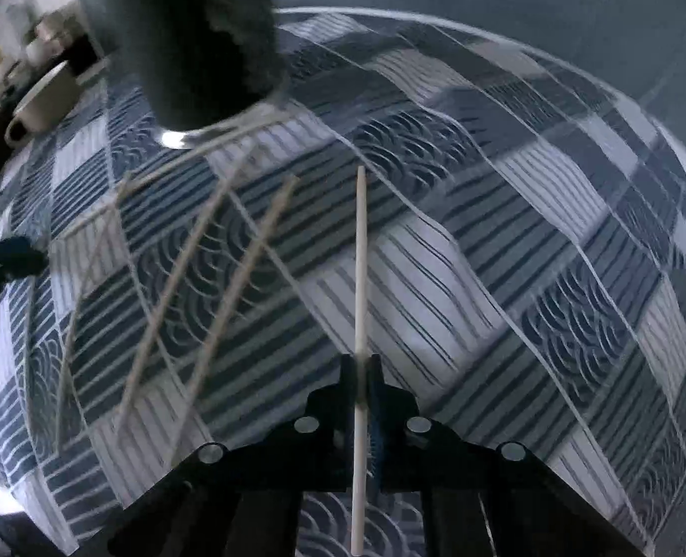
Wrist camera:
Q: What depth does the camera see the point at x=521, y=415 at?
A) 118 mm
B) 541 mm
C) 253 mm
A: A)
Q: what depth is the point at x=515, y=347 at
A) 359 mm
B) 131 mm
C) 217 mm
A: B)
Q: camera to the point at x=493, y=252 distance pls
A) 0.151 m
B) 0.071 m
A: A)
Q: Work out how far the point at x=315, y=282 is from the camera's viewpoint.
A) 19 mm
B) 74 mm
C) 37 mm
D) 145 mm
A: D)
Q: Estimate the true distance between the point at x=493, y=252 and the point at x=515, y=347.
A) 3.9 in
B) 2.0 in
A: B)
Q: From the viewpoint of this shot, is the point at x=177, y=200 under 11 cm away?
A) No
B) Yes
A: A)
